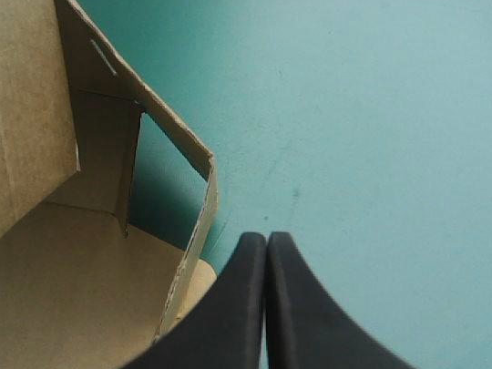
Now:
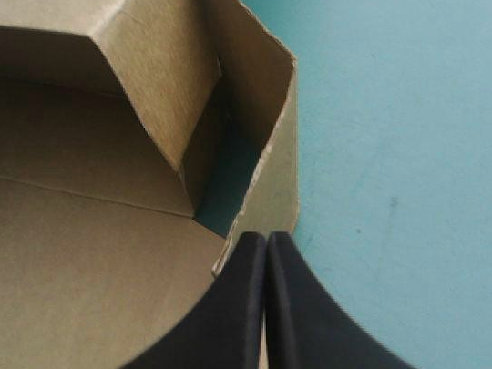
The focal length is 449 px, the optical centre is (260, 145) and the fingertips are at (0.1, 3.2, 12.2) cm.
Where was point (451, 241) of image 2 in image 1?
[342, 223]
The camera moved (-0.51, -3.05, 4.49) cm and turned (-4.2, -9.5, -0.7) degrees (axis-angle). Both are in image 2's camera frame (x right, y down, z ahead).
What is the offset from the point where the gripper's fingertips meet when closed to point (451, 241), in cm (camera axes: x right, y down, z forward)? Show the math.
Match in image 1: (342, 223)
Lens distortion: small
Corrected for the turn = (342, 223) rotated by (4.2, 9.5, 0.7) degrees = (420, 194)
Disparity in y = 194 − 241 = -47 px
Pixels from centre = 194 − 145 = 49 px
Depth = (focal length × move down − pixels from centre × move ahead) ÷ disparity = (449 × (-3.05) − 49 × 4.49) ÷ (-47) = (-1369.45 − 220.01) ÷ (-47) = -1589.46 ÷ (-47) = 33.8 cm
Right of the camera ≈ 14.2 cm
Down from the camera ≈ 7.2 cm
From the fingertips = (right, down, depth) − fingertips = (14.2, 7.2, 33.8) − (0.1, 3.2, 12.2) = (14.1, 4.0, 21.6) cm
Between the fingers? no
